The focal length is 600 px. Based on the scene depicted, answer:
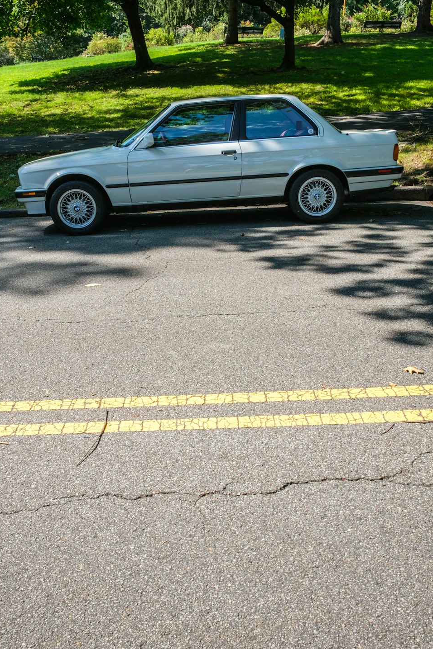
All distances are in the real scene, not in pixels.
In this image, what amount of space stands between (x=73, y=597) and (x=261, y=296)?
11.6 feet

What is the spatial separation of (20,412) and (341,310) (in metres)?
2.71

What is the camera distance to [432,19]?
43138mm

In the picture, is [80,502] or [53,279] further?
[53,279]

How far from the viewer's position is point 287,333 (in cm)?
463

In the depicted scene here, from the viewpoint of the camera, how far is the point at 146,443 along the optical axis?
3328 mm

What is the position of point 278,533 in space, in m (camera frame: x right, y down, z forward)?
(0.27, 0.92, 2.62)

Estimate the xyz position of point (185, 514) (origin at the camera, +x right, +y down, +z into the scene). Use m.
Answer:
(-0.14, 0.88, 2.75)

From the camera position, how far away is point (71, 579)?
2.43 metres

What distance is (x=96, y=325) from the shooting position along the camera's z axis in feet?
16.2

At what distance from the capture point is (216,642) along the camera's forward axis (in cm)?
213

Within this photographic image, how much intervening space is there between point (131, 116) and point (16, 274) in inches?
434

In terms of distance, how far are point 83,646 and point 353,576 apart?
1.06 metres

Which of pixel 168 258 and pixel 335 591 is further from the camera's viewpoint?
pixel 168 258

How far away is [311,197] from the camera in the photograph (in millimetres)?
7951

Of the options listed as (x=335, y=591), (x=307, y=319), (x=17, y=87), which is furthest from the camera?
(x=17, y=87)

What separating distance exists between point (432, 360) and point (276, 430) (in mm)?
1390

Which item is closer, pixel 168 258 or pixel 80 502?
pixel 80 502

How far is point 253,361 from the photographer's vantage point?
4.20 metres

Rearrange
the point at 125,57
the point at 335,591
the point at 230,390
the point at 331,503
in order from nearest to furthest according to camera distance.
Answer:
the point at 335,591 < the point at 331,503 < the point at 230,390 < the point at 125,57

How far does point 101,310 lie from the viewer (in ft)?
17.3

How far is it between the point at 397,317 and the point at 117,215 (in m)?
5.73

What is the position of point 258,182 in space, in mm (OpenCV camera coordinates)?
(555, -1865, 7838)
